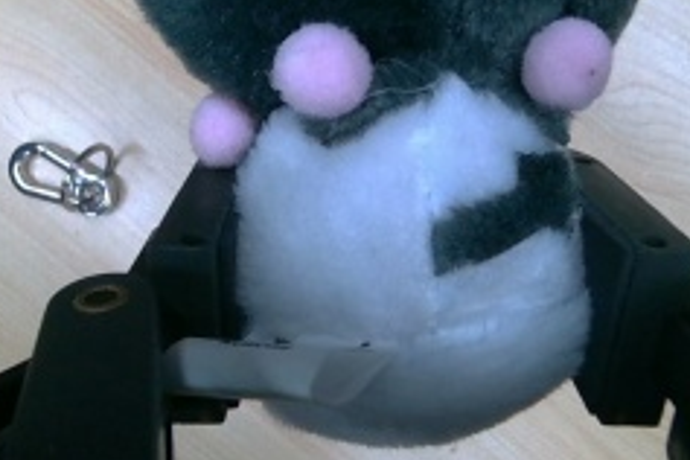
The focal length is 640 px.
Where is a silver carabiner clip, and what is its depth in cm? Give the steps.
Location: (85, 190)
Edge pixels: (13, 179), (115, 179)
Apparent span = 115 − 13 = 102 px
Physical span ≈ 4.4 cm
Distance = focal length × physical span / apparent span = 640 × 4.4 / 102 = 27.6 cm
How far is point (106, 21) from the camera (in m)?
0.266
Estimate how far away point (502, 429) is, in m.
0.257
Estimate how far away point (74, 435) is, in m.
0.052
